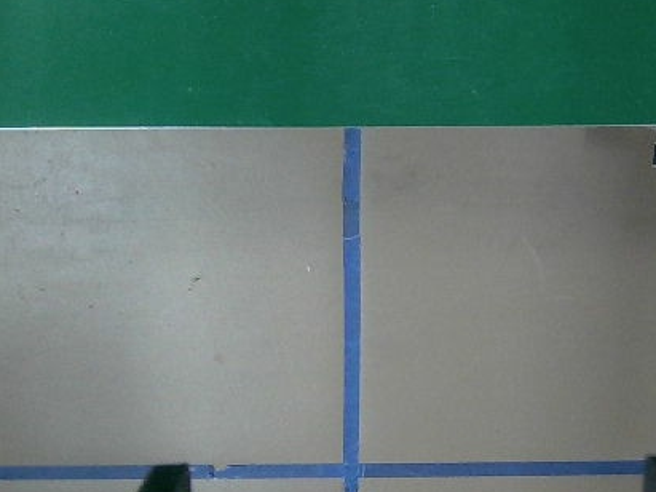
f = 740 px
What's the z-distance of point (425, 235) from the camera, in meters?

Approximately 0.441 metres.

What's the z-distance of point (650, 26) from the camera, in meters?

Approximately 0.337 metres.

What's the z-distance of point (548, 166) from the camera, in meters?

Approximately 0.427 metres.

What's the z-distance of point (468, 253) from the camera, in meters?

Approximately 0.443 metres.

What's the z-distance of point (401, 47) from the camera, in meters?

Approximately 0.343 metres.

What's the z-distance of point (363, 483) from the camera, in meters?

Approximately 0.488 metres.

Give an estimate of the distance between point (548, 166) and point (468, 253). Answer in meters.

Approximately 0.070 metres.

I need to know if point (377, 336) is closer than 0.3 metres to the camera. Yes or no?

No.

